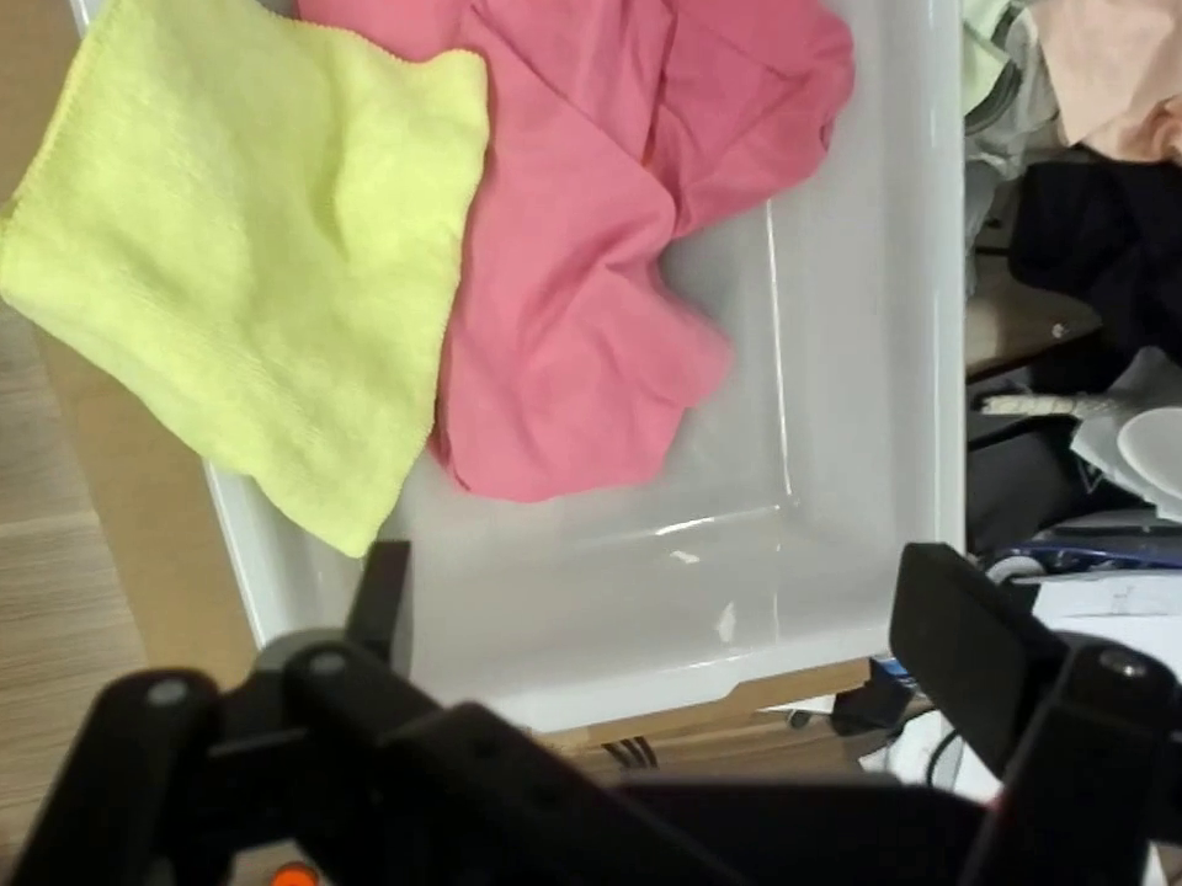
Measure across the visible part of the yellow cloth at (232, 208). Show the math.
Physical span ≈ 14.1 cm
Edge pixels: (55, 114), (445, 322)
Span in pixels = √((445 − 55)² + (322 − 114)²) = 442 px
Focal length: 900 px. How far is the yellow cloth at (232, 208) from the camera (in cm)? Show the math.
Distance = focal length × physical span / span in pixels = 900 × 14.1 / 442 = 28.7 cm
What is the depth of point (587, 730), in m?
0.376
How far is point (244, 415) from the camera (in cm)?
28.1
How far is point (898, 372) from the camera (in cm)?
33.7
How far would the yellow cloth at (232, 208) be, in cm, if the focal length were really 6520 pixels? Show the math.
Distance = focal length × physical span / span in pixels = 6520 × 14.1 / 442 = 208.0 cm
